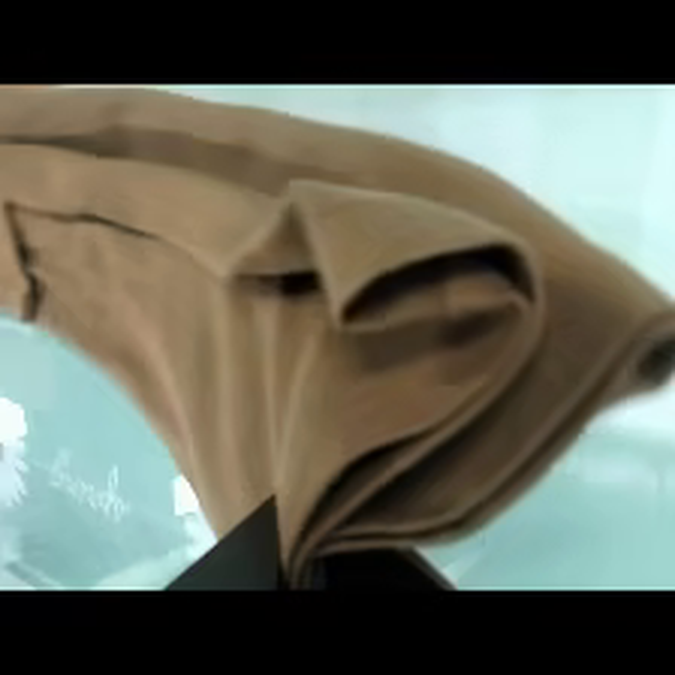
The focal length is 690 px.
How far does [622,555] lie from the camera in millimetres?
285

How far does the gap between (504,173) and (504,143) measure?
1.1cm

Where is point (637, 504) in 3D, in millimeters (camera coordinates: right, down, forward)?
(136, 51, 273)

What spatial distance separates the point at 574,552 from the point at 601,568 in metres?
0.012

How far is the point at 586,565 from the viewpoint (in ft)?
0.974

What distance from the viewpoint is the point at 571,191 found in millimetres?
257

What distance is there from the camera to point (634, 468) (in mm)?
270

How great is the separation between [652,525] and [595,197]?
12.9 cm

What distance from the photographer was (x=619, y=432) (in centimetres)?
27.0

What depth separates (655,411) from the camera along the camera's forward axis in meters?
0.260

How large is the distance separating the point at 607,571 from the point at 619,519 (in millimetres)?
27

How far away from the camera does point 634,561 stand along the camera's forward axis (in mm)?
283

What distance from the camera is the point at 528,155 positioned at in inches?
10.36

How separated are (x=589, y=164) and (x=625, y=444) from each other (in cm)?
10.8

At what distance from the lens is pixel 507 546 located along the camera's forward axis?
31.6 cm

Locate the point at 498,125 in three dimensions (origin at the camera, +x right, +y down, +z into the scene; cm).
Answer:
(7.9, -9.7, 26.8)

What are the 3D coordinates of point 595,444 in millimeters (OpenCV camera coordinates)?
(121, 28, 278)

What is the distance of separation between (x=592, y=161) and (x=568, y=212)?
19mm
